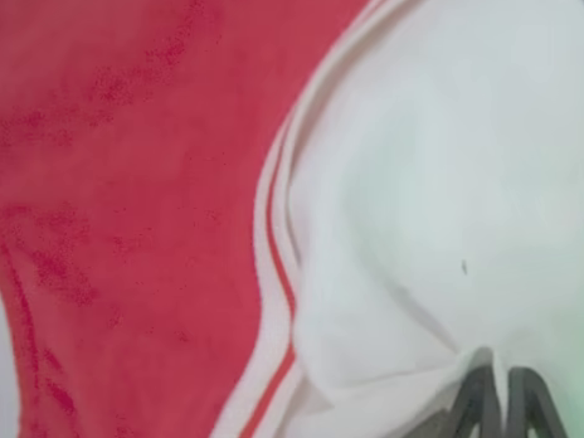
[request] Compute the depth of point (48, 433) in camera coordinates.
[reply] ~15.7 centimetres
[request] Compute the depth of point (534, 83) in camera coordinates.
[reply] ~11.2 centimetres
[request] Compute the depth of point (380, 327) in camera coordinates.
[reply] ~10.9 centimetres
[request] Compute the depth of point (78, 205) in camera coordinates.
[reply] ~16.6 centimetres
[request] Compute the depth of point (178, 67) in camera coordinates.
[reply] ~16.5 centimetres
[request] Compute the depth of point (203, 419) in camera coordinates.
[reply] ~13.1 centimetres
